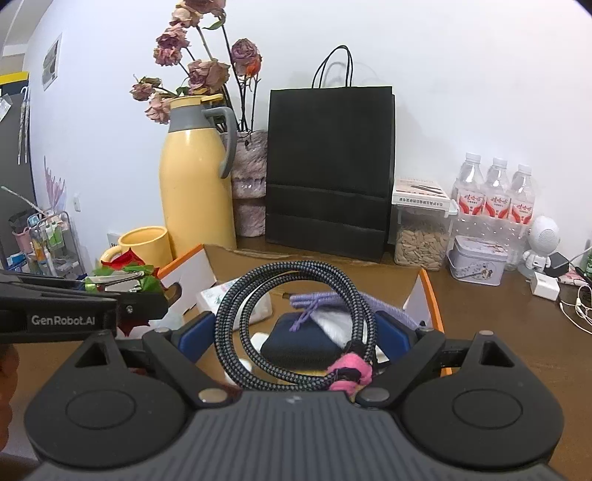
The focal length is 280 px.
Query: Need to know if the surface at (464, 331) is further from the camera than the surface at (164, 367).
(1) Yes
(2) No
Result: 1
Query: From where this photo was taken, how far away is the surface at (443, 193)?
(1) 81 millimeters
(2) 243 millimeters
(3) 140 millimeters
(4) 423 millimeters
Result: 4
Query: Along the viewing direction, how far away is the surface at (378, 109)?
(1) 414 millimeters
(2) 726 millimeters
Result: 1
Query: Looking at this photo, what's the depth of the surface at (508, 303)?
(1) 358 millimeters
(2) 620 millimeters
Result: 1
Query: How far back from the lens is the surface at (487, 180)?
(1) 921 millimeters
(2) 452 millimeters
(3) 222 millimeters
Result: 2
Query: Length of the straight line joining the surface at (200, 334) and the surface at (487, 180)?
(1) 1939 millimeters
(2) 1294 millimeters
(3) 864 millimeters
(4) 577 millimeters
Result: 4
